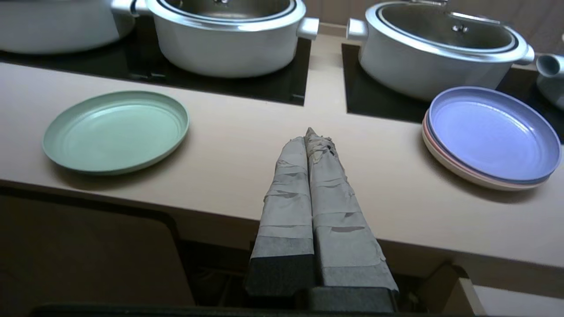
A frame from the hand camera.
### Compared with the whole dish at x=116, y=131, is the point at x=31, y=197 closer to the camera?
Yes

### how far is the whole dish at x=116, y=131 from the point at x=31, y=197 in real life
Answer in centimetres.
Around 13.4 centimetres.

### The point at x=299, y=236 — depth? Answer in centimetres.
The camera is 8.5 centimetres from the point at x=299, y=236.

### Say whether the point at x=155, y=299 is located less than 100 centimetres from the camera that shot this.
Yes

